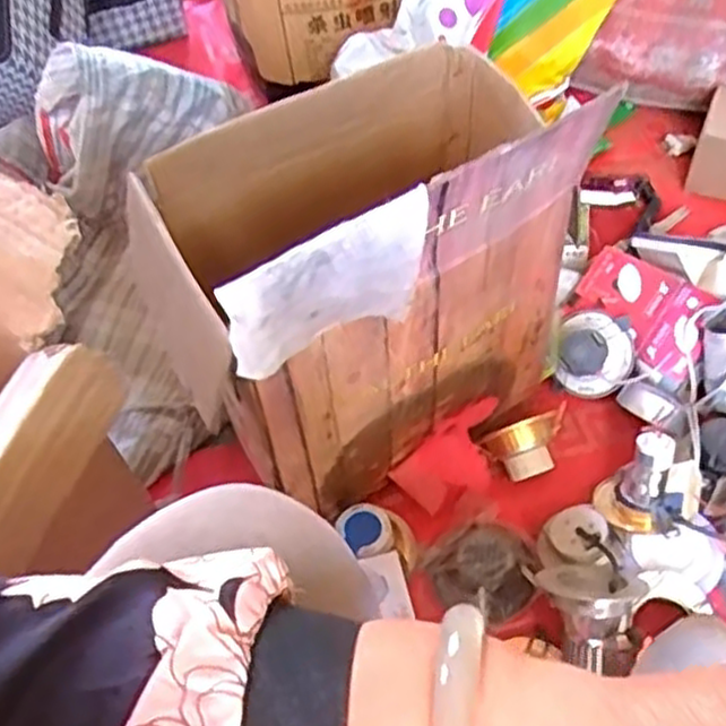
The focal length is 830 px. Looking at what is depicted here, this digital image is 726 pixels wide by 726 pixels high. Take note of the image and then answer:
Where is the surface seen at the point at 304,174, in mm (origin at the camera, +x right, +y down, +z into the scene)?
(-57, -186, 817)

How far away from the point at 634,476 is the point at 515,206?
0.362 meters

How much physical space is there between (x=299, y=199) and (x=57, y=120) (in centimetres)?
36.1

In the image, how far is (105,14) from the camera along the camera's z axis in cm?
134.7

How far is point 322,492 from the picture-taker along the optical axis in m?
0.808

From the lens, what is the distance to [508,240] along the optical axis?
635 mm

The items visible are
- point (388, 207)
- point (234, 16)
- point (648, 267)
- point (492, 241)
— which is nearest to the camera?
point (388, 207)

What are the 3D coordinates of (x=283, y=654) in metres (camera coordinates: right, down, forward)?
(-0.026, 0.093, 0.268)

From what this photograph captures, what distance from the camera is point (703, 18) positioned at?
113.0cm

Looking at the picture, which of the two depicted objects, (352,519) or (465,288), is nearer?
(465,288)

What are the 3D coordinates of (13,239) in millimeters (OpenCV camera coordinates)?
(-229, -81, 546)

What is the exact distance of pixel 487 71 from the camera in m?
0.747

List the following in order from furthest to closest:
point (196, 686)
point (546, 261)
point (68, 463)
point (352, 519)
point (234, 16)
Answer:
point (234, 16), point (352, 519), point (546, 261), point (68, 463), point (196, 686)

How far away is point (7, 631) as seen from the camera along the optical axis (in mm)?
272

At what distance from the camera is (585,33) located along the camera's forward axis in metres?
1.177

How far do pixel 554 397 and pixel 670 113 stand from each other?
0.535 m

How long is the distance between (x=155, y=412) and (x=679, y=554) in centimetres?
57.9

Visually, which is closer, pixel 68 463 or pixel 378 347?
pixel 68 463

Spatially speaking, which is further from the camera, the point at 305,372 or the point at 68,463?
the point at 305,372

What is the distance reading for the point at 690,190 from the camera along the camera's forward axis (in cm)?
112.2

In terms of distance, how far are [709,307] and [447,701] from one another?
743 millimetres

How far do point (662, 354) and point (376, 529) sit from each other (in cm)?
37.4

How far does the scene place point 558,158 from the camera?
588mm
